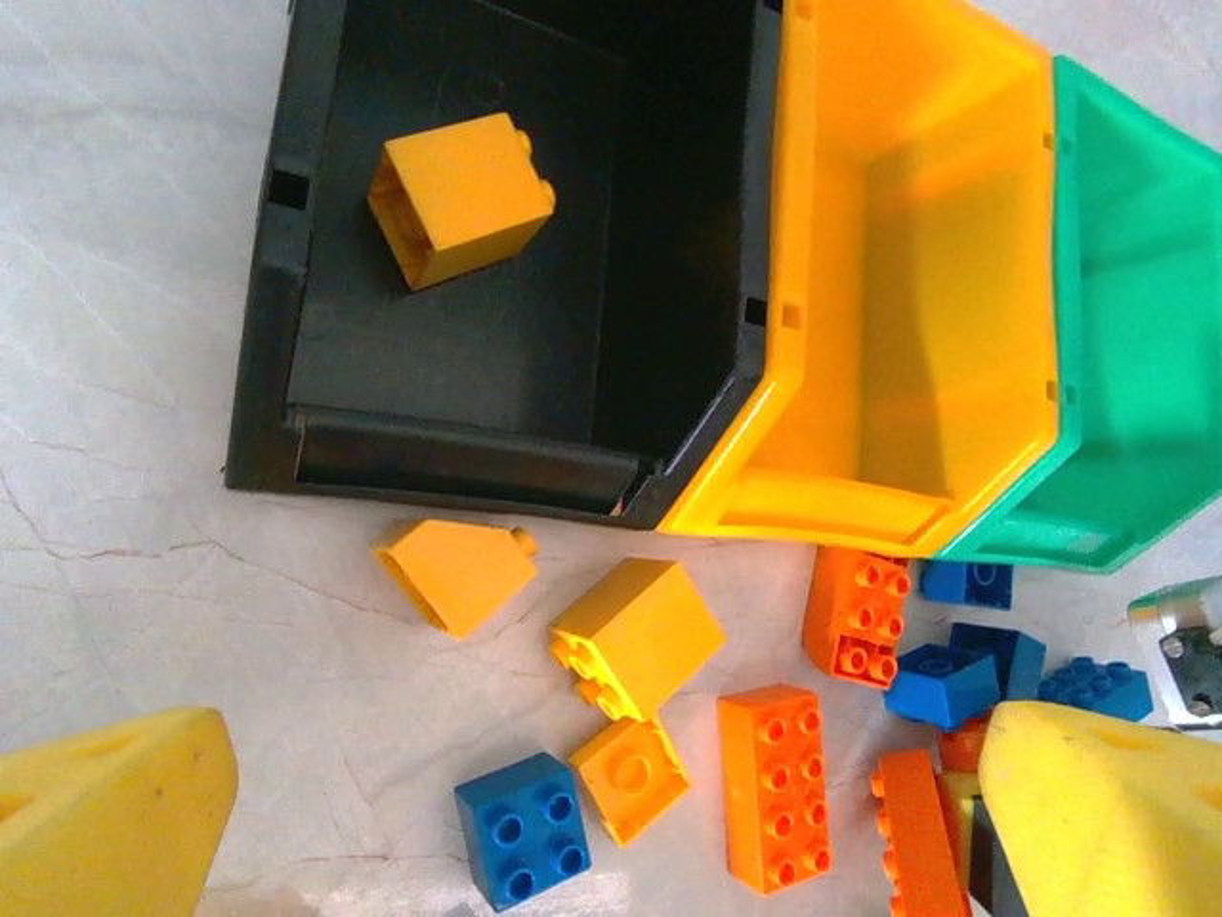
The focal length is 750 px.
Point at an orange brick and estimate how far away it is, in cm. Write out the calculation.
Position in the image: (774, 784)
Endpoints: (721, 792), (824, 786)
Size in the image = sqrt((824 - 721)^2 + (792 - 786)^2) = 103 px
Real size ≈ 3.6 cm
Distance = focal length * real size / size in the image = 750 * 3.6 / 103 = 26.2 cm
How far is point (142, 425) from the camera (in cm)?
19.5
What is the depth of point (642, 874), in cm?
25.3
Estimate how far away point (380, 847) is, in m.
0.215
